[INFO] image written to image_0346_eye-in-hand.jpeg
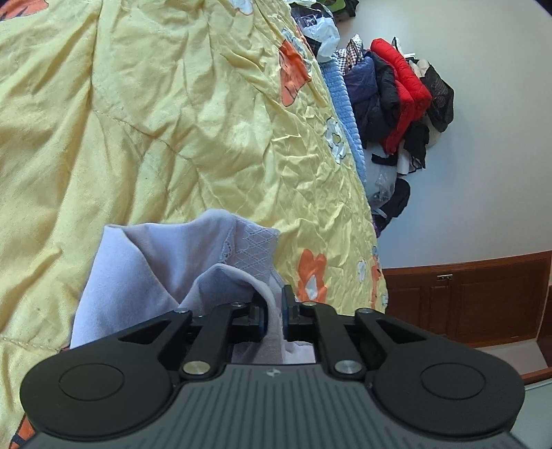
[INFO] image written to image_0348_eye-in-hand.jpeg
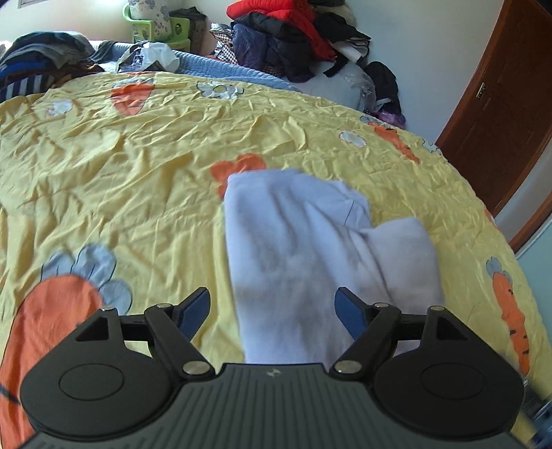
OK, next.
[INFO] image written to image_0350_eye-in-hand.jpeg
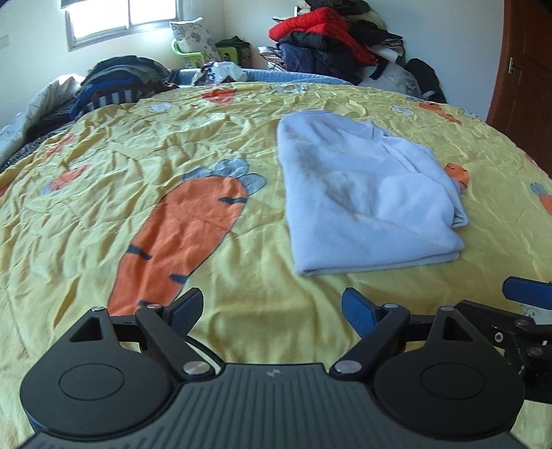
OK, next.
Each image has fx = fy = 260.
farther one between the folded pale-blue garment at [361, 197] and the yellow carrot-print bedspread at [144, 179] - the yellow carrot-print bedspread
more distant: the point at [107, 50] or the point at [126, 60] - the point at [107, 50]
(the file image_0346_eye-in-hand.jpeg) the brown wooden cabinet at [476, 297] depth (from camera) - 168.9 centimetres
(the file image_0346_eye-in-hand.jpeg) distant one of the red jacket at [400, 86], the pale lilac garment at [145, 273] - the red jacket
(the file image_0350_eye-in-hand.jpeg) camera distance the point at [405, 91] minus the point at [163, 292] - 113.6 centimetres
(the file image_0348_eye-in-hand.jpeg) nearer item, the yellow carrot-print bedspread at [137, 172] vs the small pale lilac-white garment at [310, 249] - the small pale lilac-white garment
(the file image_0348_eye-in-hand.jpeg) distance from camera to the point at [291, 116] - 46.2 centimetres
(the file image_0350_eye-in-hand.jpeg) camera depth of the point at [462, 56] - 120.2 centimetres
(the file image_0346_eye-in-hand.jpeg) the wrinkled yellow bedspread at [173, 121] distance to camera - 14.6 centimetres
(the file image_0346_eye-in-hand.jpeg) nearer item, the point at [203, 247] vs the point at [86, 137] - the point at [86, 137]
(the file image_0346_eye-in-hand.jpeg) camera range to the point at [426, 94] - 106.1 centimetres
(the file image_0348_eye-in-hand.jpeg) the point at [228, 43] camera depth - 115.6 centimetres
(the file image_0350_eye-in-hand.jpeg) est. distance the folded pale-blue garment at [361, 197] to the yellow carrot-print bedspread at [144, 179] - 24.5 centimetres
